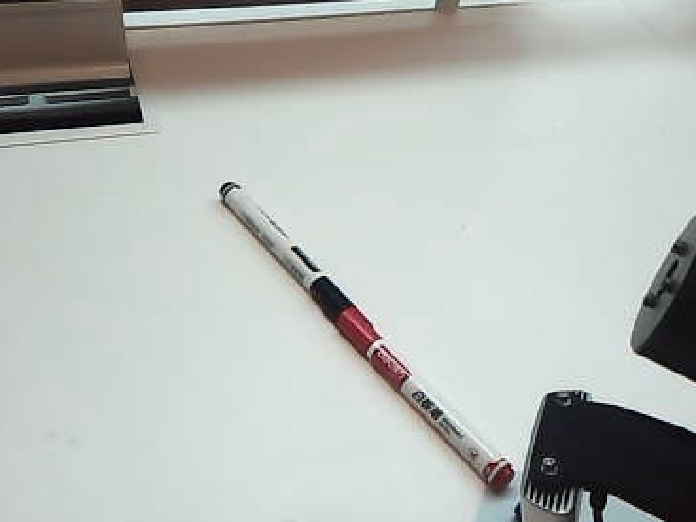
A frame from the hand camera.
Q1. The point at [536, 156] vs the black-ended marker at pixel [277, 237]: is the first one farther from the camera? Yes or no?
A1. yes

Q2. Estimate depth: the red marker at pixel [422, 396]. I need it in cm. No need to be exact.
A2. The red marker at pixel [422, 396] sits about 51cm away.

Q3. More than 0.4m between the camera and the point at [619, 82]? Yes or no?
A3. yes

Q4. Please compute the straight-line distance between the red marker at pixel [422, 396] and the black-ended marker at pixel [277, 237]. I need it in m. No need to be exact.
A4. I'd say 0.16m.

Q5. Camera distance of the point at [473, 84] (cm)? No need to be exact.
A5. It's roughly 77cm from the lens.

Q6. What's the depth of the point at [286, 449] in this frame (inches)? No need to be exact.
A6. Depth: 19in.

